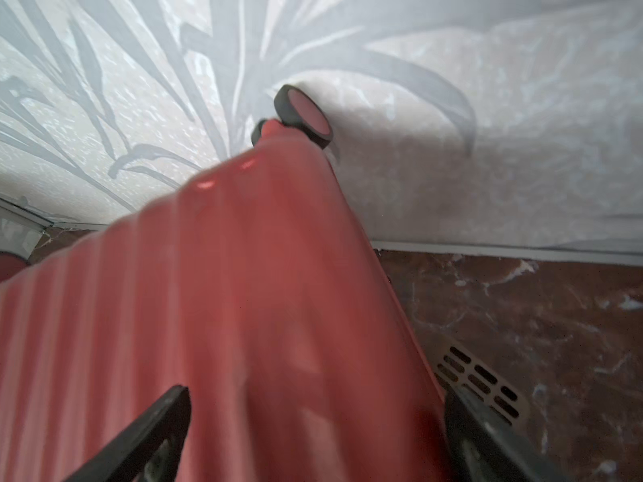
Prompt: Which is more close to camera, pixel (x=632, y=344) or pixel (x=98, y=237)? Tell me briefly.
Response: Comparing pixel (x=632, y=344) with pixel (x=98, y=237), the nearer to the camera is pixel (x=98, y=237).

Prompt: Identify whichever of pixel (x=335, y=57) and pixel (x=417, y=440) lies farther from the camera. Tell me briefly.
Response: Measured from the camera, the farther of pixel (x=335, y=57) and pixel (x=417, y=440) is pixel (x=335, y=57).

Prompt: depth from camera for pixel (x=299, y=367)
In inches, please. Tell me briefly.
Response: The depth of pixel (x=299, y=367) is 4.3 in.

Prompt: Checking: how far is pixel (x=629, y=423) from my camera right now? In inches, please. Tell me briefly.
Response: Seen from the camera, pixel (x=629, y=423) lies at a depth of 9.5 in.

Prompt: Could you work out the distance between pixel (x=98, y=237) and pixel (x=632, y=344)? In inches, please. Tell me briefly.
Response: Pixel (x=98, y=237) and pixel (x=632, y=344) sit about 18.7 in from each other.

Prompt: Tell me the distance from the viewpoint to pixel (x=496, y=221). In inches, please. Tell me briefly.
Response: Along the camera's viewing axis, pixel (x=496, y=221) is 12.6 in out.

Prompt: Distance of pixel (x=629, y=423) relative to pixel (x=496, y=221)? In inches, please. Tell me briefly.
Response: The direct distance between pixel (x=496, y=221) and pixel (x=629, y=423) works out to 7.8 in.

